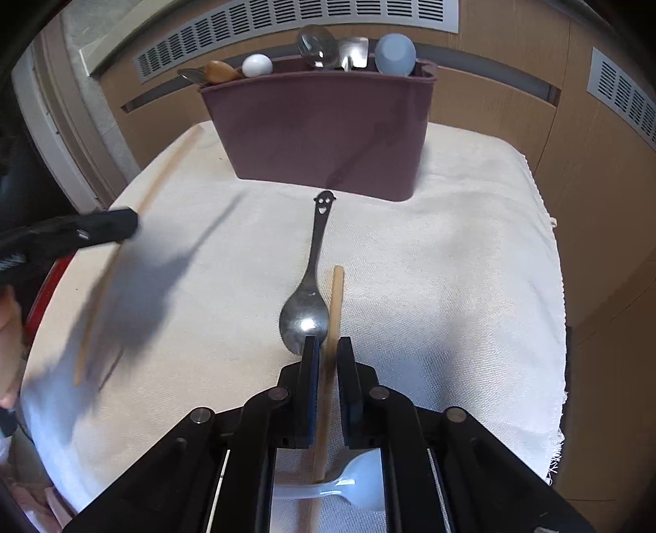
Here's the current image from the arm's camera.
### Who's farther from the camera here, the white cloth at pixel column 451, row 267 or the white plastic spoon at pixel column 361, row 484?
The white cloth

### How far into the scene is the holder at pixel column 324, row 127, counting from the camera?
15.4 centimetres

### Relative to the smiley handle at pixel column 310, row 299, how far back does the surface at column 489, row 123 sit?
9.2 centimetres

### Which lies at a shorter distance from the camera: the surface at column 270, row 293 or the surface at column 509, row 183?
The surface at column 270, row 293

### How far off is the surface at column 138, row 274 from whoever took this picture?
17.9 centimetres

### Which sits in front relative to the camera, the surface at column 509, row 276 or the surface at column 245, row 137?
The surface at column 509, row 276

